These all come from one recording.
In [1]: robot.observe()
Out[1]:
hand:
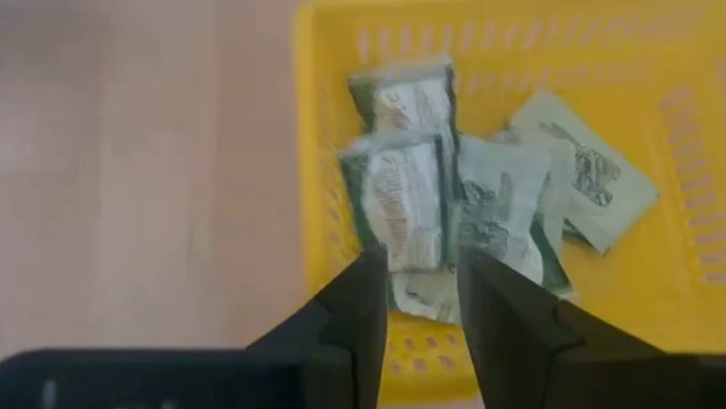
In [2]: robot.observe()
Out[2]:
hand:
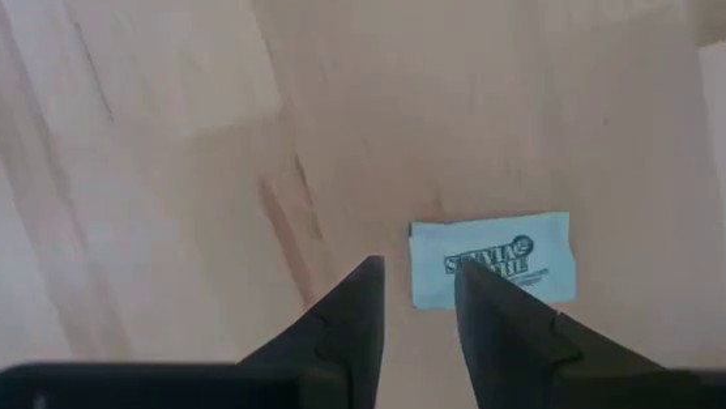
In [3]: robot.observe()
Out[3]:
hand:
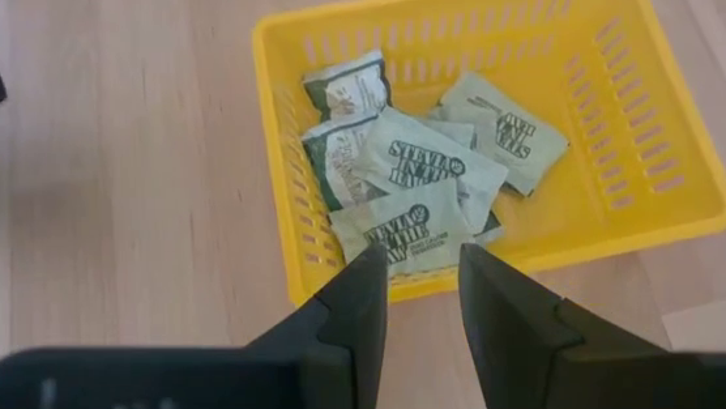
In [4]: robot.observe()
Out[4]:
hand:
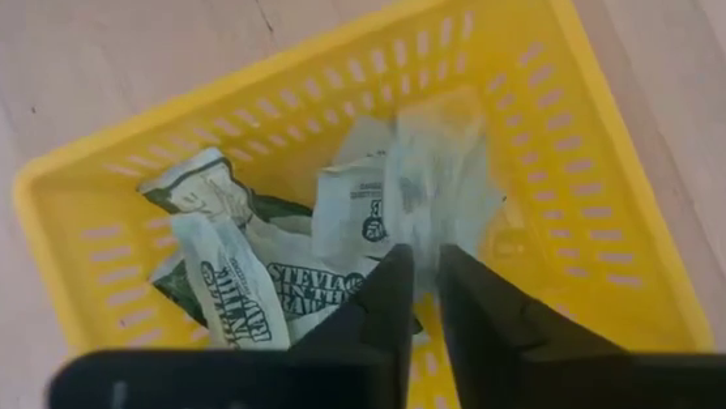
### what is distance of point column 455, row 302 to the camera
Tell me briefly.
8.9 centimetres.

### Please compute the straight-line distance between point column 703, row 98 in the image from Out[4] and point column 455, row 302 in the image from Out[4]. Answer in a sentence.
They're about 13.8 centimetres apart.

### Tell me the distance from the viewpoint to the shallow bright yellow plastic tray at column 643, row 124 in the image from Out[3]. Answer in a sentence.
It's about 16.3 centimetres away.

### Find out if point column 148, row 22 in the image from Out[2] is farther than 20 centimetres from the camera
No.

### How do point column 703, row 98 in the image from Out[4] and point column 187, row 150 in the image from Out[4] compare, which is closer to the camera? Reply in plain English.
Point column 187, row 150 in the image from Out[4], by the look of it.

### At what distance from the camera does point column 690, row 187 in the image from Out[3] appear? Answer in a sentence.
The depth is 14.6 centimetres.

